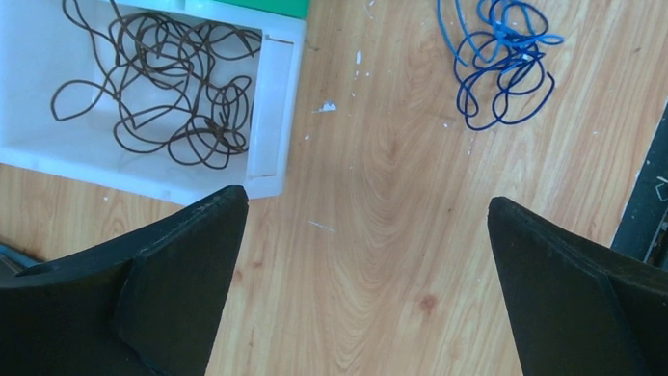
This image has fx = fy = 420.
[request] Right or left — which way should the gripper go to line up with the white plastic bin near (35,47)?
[reply] left
[request] Moving the gripper 4 inches ahead, are its fingertips left short of the white plastic bin near (35,47)? Return a boolean.
[reply] true
